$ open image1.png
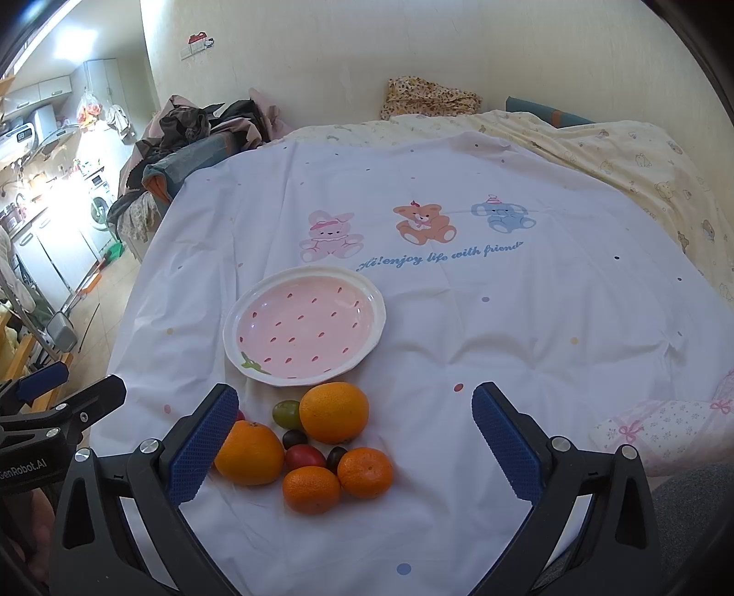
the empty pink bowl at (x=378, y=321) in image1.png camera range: 32.2cm.
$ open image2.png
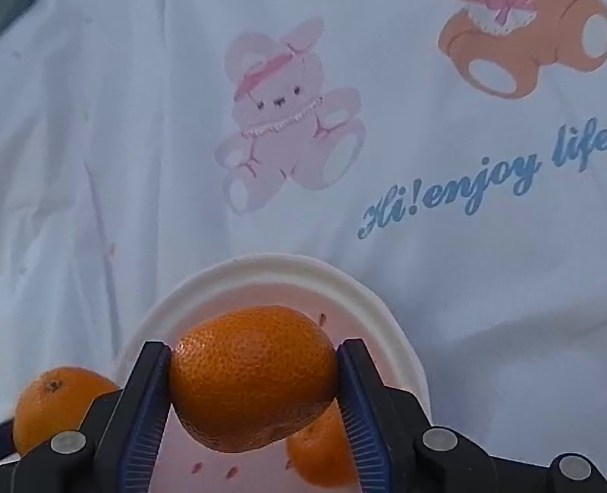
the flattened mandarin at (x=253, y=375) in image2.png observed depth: 10.4cm.
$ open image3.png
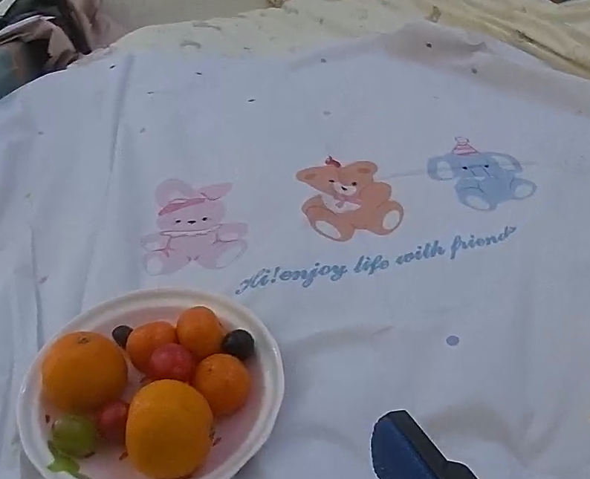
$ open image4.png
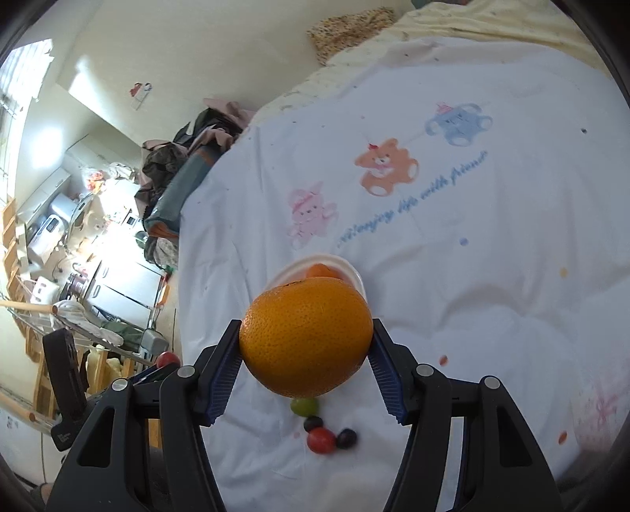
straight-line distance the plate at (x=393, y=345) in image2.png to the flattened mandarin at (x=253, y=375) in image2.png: 10.4cm.
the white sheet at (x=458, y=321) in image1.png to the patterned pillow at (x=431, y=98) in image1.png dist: 160.9cm.
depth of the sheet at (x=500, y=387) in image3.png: 29.0cm.
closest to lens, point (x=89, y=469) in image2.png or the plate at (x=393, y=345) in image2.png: Point (x=89, y=469) in image2.png.
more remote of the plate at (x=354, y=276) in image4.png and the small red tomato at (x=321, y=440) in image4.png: The plate.
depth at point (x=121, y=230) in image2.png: 34.2cm.
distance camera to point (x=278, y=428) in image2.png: 11.0cm.
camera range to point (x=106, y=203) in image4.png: 232.2cm.
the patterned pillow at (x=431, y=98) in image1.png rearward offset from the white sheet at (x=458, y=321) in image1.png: 98.0cm.
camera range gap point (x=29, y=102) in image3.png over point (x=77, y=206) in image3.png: 18.4cm.
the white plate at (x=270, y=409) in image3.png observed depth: 28.6cm.
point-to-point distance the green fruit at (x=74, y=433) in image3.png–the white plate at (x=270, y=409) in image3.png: 13.4cm.
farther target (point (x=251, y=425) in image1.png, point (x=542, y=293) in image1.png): Point (x=542, y=293) in image1.png.
